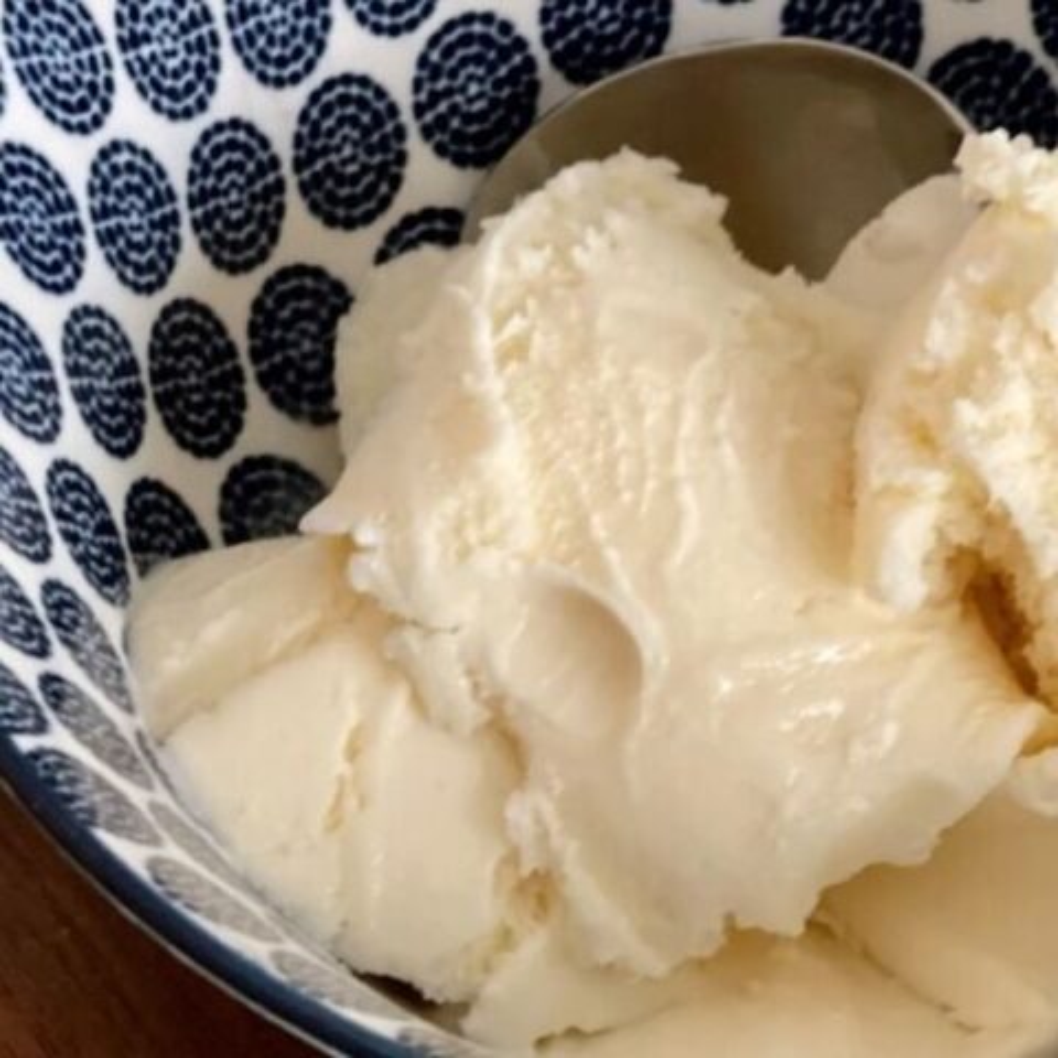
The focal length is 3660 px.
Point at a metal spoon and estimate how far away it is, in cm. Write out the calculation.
Position in the image: (754, 139)
Endpoints: (508, 153), (966, 131)
Span in pixels = sqrt((966 - 508)**2 + (153 - 131)**2) = 459 px
Actual span ~ 4.2 cm
Depth = focal length * actual span / span in pixels = 3660 * 4.2 / 459 = 33.5 cm
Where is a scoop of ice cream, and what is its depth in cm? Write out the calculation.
Position in the image: (655, 571)
Endpoints: (497, 228), (807, 915)
Span in pixels = sqrt((807 - 497)**2 + (915 - 228)**2) = 754 px
Actual span ~ 6.1 cm
Depth = focal length * actual span / span in pixels = 3660 * 6.1 / 754 = 29.6 cm
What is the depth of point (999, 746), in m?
0.285
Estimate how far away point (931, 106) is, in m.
0.337
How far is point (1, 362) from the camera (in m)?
0.299
